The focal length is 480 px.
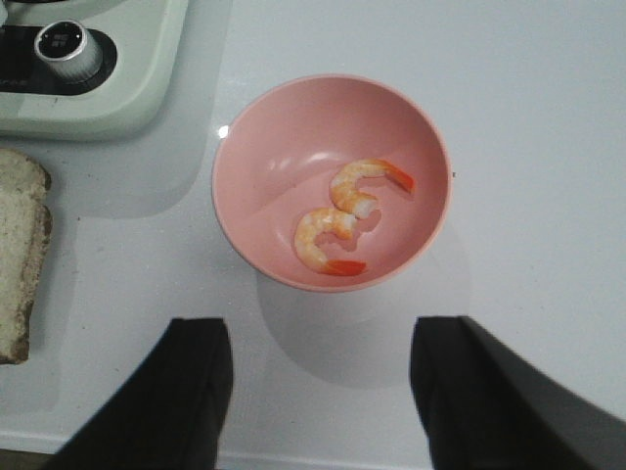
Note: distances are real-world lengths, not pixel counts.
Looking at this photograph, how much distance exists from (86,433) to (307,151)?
0.884 feet

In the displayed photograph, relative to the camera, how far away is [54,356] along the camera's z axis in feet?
0.998

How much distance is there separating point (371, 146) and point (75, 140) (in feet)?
0.716

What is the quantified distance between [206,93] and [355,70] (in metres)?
0.117

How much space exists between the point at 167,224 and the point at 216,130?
0.080 metres

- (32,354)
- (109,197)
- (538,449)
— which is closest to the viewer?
(538,449)

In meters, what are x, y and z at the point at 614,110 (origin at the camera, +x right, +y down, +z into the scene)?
(0.221, -0.082, 0.352)

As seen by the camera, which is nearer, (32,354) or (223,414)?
(223,414)

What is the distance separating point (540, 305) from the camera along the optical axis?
30.3 centimetres

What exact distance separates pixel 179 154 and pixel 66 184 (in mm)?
83

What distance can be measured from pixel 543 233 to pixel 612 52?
0.166 metres

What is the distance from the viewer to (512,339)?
0.296 metres

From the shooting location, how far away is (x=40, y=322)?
31.3 centimetres

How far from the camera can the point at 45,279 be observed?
1.063ft

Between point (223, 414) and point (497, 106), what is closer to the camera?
point (223, 414)

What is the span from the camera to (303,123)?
31.7 centimetres

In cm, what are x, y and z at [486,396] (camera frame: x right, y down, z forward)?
(3.0, 3.0, 8.3)

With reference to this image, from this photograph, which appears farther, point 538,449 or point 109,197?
point 109,197

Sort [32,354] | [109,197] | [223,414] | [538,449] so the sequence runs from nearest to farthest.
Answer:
[538,449]
[223,414]
[32,354]
[109,197]

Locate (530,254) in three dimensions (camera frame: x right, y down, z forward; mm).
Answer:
(143, 20, 315)

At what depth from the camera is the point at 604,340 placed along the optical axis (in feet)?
0.964

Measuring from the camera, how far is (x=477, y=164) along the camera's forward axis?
0.341 metres

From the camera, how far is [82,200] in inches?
13.55
